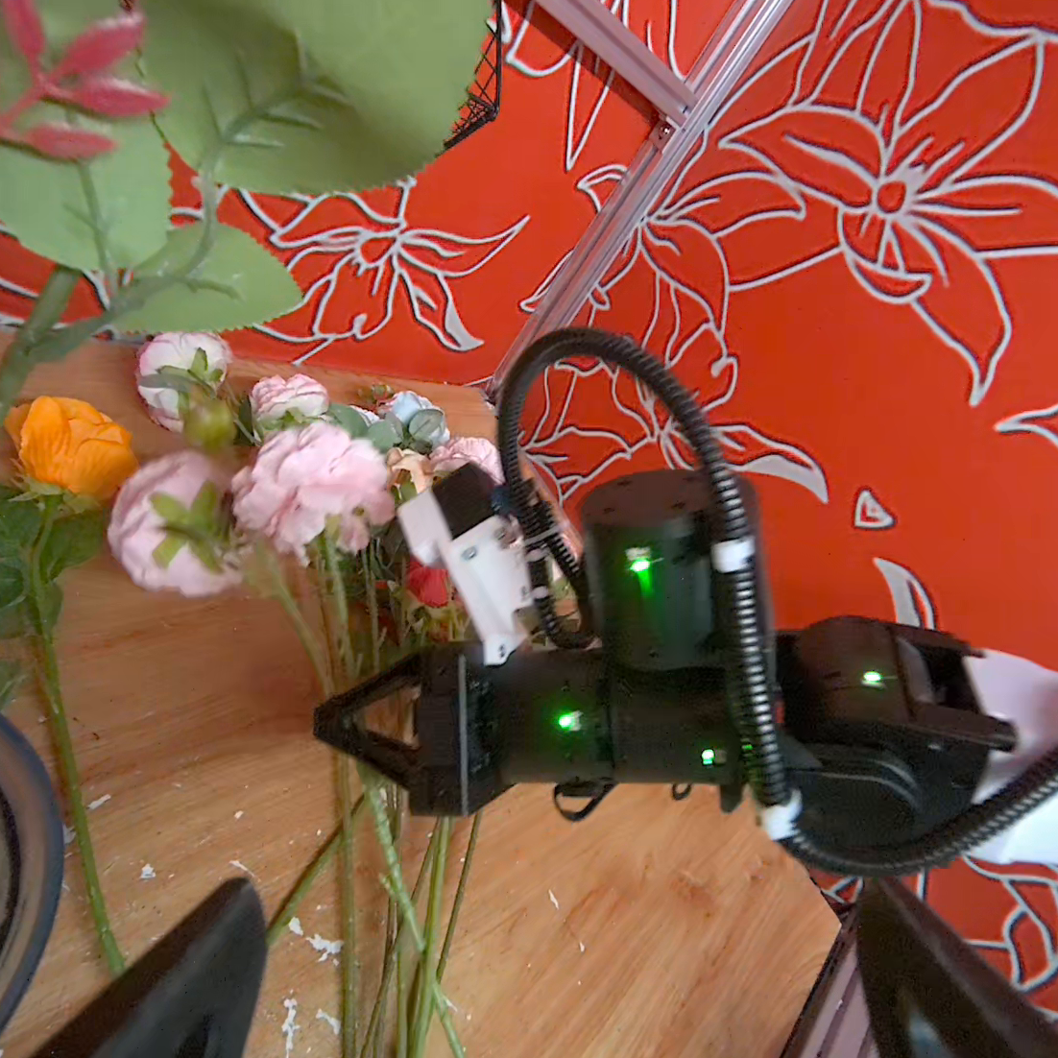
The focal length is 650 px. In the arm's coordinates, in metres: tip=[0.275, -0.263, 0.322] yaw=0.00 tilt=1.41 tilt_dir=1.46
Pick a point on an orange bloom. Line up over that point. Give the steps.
Orange bloom: pixel (76, 455)
Going straight down, the gripper lands: below the image
Offset right in the image ≈ -0.180 m
Offset up in the image ≈ 0.308 m
Image right, in the arm's axes = (cos(yaw), sin(yaw)) = (cos(0.00), sin(0.00)) = (1.000, 0.000)
Image up, in the arm's axes = (-sin(yaw), cos(yaw)) = (0.000, 1.000)
Move = offset right × image right + offset up × image up = -0.180 × (1.000, 0.000) + 0.308 × (0.000, 1.000) = (-0.180, 0.308) m
Target = tip + move = (0.275, -0.263) + (-0.180, 0.308) = (0.095, 0.045) m
Length of the move = √((-0.180)² + 0.308²) = 0.357 m
Already lined up (within 0.02 m)? 0.357 ≥ 0.02, so no
